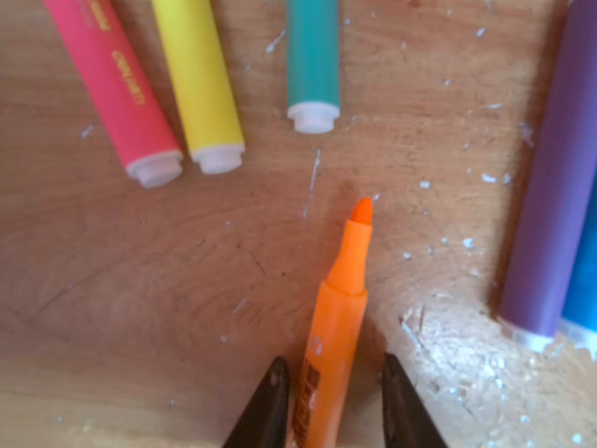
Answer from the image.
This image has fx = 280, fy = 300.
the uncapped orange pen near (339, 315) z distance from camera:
8.3 centimetres
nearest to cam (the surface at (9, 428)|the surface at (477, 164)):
the surface at (477, 164)
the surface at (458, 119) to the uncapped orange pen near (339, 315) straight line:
6.9 centimetres
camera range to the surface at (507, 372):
9.3 centimetres
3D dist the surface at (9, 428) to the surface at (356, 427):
12.0 centimetres
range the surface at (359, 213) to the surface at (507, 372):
7.5 centimetres
